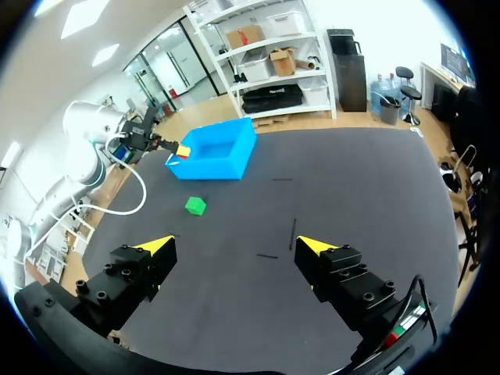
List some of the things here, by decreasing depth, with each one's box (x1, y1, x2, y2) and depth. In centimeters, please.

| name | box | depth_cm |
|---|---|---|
| black bag | [242, 84, 302, 113] | 169.3 |
| white metal shelf | [244, 102, 332, 119] | 158.9 |
| clear plastic storage box | [238, 47, 273, 82] | 130.5 |
| white metal shelf | [230, 68, 326, 92] | 126.0 |
| cardboard box | [270, 47, 296, 77] | 118.0 |
| black cabinet | [334, 54, 367, 112] | 110.3 |
| blue plastic bin | [165, 118, 256, 180] | 50.1 |
| green cube | [185, 197, 206, 216] | 35.1 |

